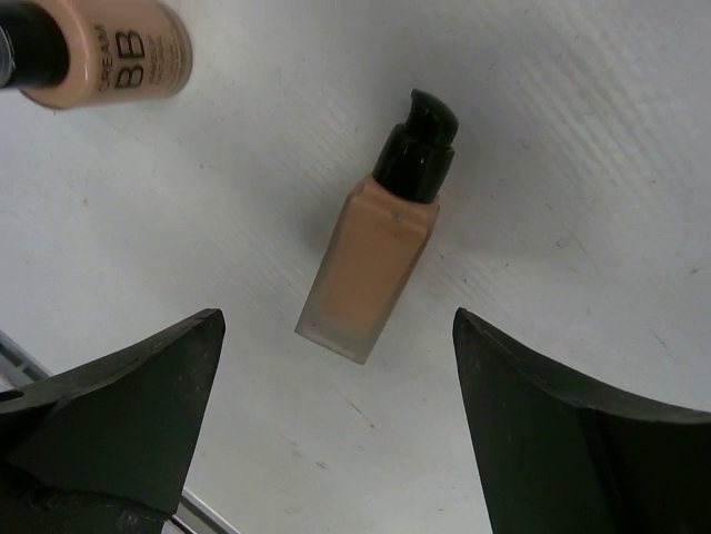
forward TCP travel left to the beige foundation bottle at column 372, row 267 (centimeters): 1.8
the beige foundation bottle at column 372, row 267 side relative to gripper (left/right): right
